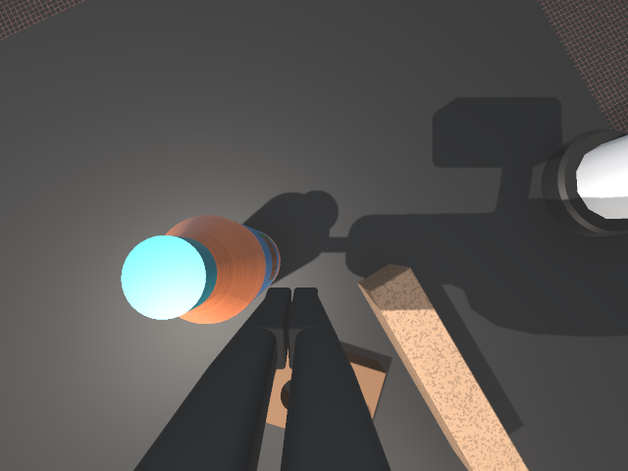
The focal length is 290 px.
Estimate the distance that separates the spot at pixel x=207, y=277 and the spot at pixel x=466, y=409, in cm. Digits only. 19.7
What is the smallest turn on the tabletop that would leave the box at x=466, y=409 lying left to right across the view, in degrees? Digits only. 60
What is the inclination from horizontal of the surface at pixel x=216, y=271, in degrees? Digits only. 88
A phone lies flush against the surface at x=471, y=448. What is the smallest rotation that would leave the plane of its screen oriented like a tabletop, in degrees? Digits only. 0
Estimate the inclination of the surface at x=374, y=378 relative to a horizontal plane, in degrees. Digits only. 0
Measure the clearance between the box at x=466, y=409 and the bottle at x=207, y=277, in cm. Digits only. 6.8
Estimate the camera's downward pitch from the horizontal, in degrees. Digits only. 87
